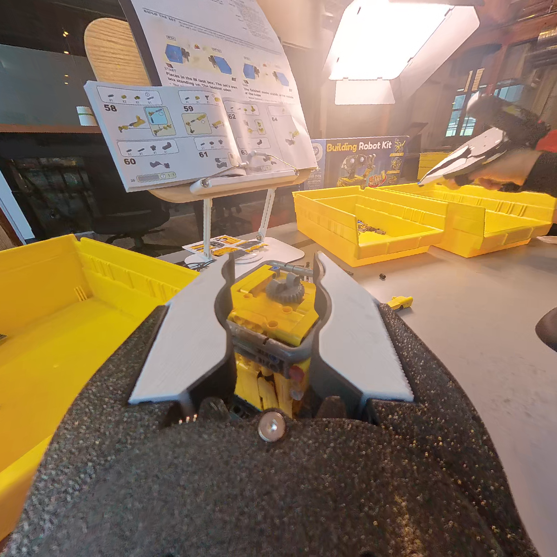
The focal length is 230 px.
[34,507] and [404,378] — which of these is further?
[404,378]

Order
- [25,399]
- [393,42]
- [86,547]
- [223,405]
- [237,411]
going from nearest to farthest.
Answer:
1. [86,547]
2. [223,405]
3. [237,411]
4. [25,399]
5. [393,42]

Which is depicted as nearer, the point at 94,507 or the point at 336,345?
the point at 94,507

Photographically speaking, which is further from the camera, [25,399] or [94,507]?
[25,399]

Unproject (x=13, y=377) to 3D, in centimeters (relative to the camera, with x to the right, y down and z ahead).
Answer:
(-28.1, 10.5, 24.7)

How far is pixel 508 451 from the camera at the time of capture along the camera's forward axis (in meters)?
0.177

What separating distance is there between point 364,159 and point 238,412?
2.377 feet

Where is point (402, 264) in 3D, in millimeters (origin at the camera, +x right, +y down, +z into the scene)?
(240, -27, 453)

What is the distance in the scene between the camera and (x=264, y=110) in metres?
0.428

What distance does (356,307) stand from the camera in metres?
0.092

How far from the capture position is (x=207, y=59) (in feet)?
1.218

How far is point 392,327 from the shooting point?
83mm

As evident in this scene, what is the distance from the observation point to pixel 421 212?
1.633 feet

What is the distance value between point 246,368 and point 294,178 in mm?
395

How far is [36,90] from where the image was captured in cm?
244.7

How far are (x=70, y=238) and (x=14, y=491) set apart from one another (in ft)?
1.065

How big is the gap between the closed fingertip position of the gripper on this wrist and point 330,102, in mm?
710

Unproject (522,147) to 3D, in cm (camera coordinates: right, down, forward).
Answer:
(42.2, -22.6, 40.4)

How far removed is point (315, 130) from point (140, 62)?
450 millimetres

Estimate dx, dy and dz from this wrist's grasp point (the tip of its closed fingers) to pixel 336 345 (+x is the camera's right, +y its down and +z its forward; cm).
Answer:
(1.9, 3.6, -7.7)

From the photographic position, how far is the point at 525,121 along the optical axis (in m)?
0.382

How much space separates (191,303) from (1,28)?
13.658ft

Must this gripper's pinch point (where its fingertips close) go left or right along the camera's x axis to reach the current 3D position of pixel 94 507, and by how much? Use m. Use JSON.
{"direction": "left", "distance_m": 0.032}

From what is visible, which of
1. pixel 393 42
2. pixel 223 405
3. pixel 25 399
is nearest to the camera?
pixel 223 405

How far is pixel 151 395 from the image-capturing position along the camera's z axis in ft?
0.203

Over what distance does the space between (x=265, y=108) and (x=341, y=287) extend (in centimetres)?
45.9

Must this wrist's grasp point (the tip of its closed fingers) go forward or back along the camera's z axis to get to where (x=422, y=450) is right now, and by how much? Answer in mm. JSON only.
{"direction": "back", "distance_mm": 101}
